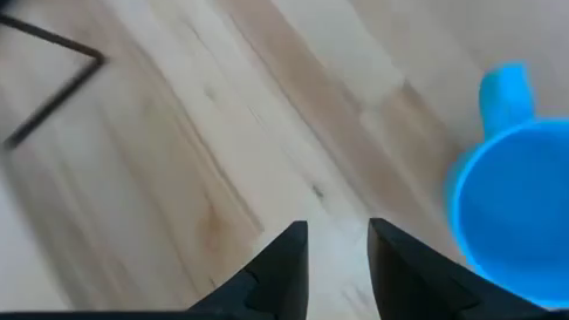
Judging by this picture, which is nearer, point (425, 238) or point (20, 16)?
point (425, 238)

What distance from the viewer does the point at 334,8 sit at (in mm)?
287

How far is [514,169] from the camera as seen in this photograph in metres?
0.246

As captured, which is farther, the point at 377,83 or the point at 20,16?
the point at 20,16

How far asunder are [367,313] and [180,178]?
18.4cm

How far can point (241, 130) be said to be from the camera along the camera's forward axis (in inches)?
12.12

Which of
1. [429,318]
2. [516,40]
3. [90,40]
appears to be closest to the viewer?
[429,318]

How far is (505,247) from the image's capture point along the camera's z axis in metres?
0.239

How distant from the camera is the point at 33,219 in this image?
36.3 cm

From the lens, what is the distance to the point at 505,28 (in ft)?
0.827

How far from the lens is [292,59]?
296 millimetres

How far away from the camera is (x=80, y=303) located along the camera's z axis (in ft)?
1.148

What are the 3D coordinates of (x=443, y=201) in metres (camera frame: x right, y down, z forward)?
(0.112, 0.029, 0.263)

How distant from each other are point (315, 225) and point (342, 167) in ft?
0.162

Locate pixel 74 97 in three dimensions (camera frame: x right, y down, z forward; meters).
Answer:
(-0.192, -0.057, 0.355)

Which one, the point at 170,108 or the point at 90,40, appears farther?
the point at 90,40

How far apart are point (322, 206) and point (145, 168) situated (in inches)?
6.24

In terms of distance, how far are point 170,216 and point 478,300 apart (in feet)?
0.977

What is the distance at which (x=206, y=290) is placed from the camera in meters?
0.316

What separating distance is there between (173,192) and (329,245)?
5.47 inches

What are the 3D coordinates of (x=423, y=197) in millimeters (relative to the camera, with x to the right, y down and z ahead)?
(100, 27, 267)

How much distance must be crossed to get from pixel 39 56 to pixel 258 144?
0.772 feet

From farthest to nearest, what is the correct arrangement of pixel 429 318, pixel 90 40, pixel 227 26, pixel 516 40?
pixel 90 40, pixel 227 26, pixel 516 40, pixel 429 318
